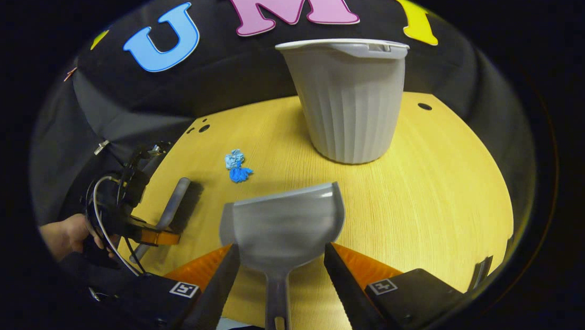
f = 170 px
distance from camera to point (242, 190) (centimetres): 31.4
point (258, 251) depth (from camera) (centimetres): 21.3
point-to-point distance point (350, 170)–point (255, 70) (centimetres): 44.2
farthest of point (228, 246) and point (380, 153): point (380, 153)
